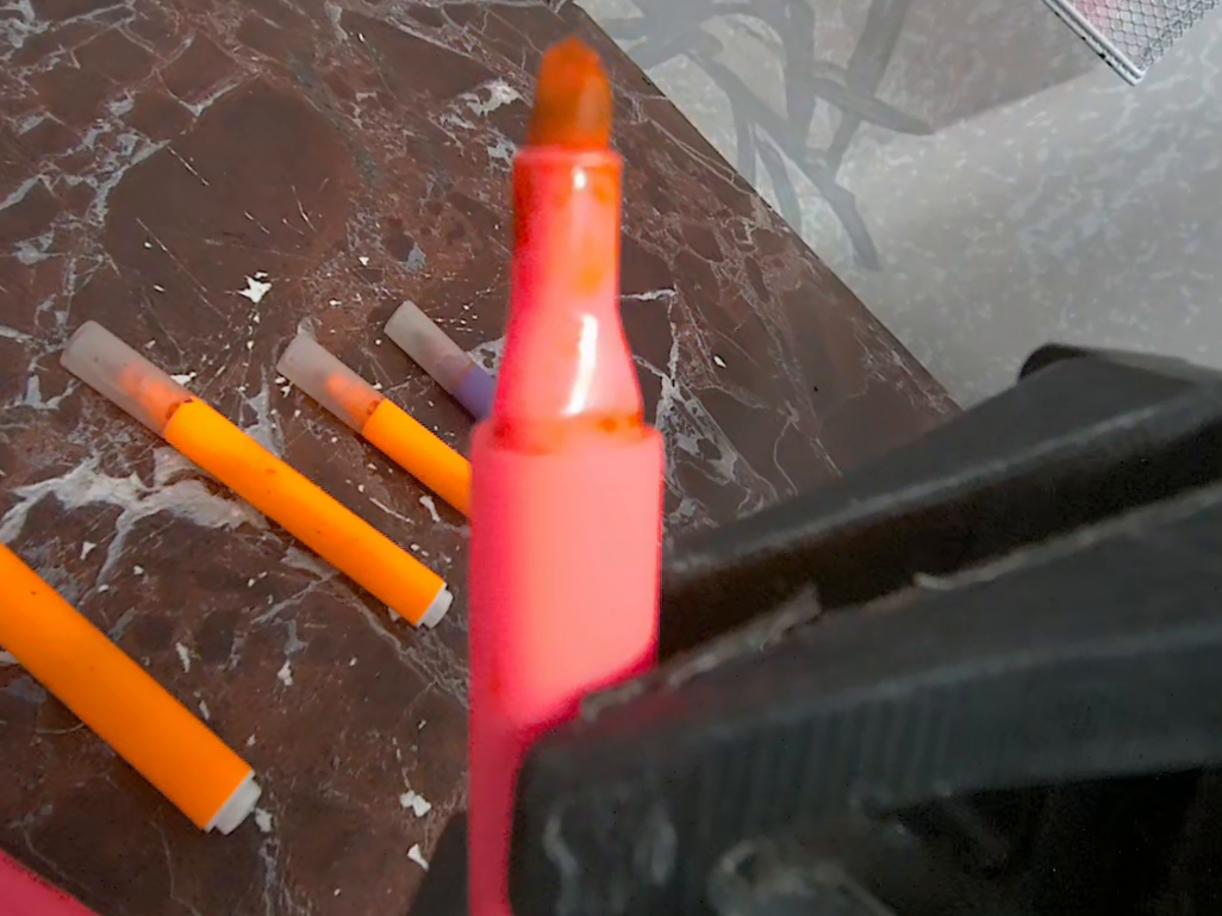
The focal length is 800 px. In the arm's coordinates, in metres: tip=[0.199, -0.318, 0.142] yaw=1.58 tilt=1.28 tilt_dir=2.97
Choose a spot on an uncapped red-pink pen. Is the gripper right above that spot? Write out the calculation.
Uncapped red-pink pen: pixel (565, 558)
Where the gripper would land: (552, 866)
Offset right in the picture ≈ -0.025 m
Offset up in the picture ≈ 0.005 m
Picture right, in the arm's axes = (cos(yaw), sin(yaw)) = (cos(1.58), sin(1.58)) = (-0.009, 1.000)
Picture up, in the arm's axes = (-sin(yaw), cos(yaw)) = (-1.000, -0.009)
Move = offset right * picture right + offset up * picture up = -0.025 * (-0.009, 1.000) + 0.005 * (-1.000, -0.009) = (-0.005, -0.025) m
Target = tip + move = (0.199, -0.318) + (-0.005, -0.025) = (0.194, -0.343) m
Length of the move = sqrt((-0.005)^2 + (-0.025)^2) = 0.025 m
Lined up (within 0.02 m)? 0.025 >= 0.02, so no
